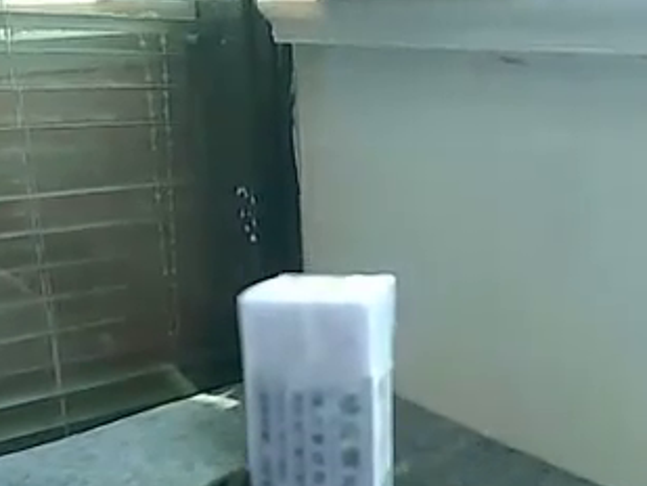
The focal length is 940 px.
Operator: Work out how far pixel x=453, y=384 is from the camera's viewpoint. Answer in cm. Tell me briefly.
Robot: About 58.4 cm.
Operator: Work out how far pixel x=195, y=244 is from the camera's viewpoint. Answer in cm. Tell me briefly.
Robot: About 66.1 cm.
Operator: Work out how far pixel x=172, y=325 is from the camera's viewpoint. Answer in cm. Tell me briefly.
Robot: About 66.2 cm.
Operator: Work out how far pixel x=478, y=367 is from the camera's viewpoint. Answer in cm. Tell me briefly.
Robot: About 56.3 cm.
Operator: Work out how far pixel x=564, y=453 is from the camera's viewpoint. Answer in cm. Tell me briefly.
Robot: About 51.6 cm.
